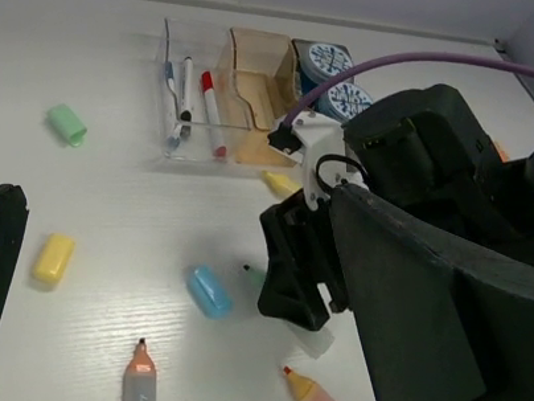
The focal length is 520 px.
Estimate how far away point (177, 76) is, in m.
0.635
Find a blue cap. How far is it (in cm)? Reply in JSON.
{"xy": [206, 289], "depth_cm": 45.4}
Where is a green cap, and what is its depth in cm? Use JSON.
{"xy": [62, 117], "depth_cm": 52.4}
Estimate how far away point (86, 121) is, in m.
0.549
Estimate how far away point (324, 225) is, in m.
0.379
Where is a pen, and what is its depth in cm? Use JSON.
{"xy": [142, 375], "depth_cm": 39.6}
